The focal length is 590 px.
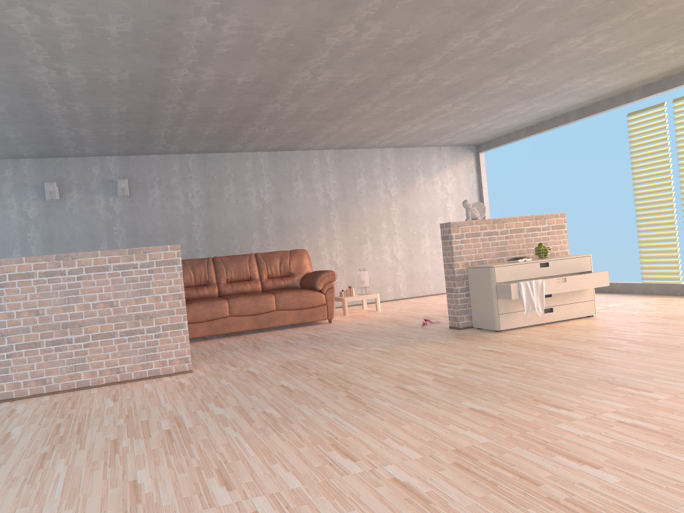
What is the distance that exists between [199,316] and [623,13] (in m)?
5.05

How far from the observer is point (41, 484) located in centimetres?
253

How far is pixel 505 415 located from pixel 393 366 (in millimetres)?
1498

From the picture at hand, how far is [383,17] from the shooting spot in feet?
13.5

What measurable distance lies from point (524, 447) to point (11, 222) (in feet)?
24.1

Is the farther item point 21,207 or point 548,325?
point 21,207

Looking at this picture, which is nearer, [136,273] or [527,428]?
[527,428]

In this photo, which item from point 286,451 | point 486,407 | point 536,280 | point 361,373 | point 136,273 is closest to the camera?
point 286,451

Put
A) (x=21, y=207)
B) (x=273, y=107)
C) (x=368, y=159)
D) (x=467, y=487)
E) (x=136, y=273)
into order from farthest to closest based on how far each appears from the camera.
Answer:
(x=368, y=159) → (x=21, y=207) → (x=273, y=107) → (x=136, y=273) → (x=467, y=487)

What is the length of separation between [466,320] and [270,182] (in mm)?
4221

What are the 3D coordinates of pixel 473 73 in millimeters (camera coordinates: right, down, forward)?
(1270, -1774, 5732)

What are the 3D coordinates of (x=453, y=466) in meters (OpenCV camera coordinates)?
(0.43, 0.81, 2.30)

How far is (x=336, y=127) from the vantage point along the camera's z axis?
7.66 meters

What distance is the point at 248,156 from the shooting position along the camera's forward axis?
8.78 m

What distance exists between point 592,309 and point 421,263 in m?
4.16

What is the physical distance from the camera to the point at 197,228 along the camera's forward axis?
27.9 feet

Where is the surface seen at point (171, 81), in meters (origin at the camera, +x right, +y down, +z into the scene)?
(-1.47, -1.51, 5.11)

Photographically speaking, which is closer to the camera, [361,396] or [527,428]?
[527,428]

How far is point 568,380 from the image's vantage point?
11.3 feet

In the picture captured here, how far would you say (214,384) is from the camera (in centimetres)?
430

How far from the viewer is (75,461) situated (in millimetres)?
2812

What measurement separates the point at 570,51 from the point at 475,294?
2.37 meters

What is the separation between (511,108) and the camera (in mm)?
7499
